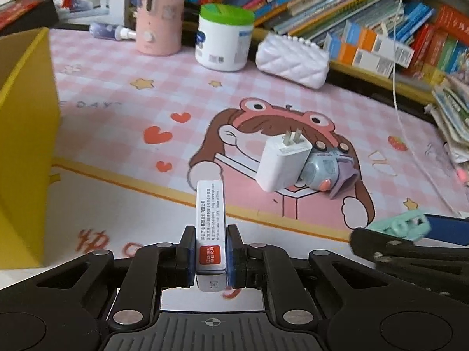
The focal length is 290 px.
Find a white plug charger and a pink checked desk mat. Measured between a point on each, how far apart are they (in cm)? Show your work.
White plug charger: pixel (285, 162), depth ≈ 26.6 cm
Pink checked desk mat: pixel (143, 112), depth ≈ 36.0 cm
Difference in the image plane ≈ 17.0 cm
Depth difference = 36.0 − 26.6 = 9.4 cm
Distance = √(difference in the image plane² + depth difference²) = √(17.0² + 9.4²) = 19.4 cm
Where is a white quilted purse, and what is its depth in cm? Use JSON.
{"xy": [293, 63], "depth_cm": 45.4}
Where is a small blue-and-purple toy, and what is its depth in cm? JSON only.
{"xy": [328, 172], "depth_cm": 27.4}
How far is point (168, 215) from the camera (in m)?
0.252
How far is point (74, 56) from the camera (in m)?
0.470
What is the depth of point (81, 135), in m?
0.312
